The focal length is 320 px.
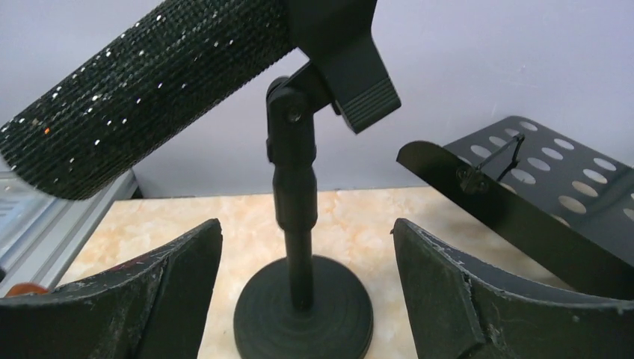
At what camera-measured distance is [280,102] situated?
13.9 centimetres

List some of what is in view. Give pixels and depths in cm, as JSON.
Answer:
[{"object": "tilted black microphone", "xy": [149, 83], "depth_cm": 11.1}]

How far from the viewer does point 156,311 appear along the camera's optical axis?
0.282 ft

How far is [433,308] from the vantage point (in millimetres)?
102

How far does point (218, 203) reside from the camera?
0.374 m

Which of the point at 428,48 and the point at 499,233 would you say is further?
the point at 428,48

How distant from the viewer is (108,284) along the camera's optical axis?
0.076m

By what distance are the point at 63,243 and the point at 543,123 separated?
1.886 feet

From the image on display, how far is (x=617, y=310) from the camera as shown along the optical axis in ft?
0.138

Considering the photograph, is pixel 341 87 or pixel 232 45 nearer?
pixel 232 45

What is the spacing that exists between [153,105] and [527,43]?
0.396 metres

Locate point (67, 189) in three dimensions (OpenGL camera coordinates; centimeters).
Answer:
(-9.3, -0.3, -11.9)

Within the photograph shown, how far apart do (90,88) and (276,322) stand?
0.631 feet

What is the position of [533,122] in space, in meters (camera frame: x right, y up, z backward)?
(0.266, 0.073, -0.395)

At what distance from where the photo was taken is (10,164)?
0.110 metres

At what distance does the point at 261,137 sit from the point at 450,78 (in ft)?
0.773

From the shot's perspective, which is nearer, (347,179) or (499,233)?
(499,233)

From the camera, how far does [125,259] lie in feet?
1.014
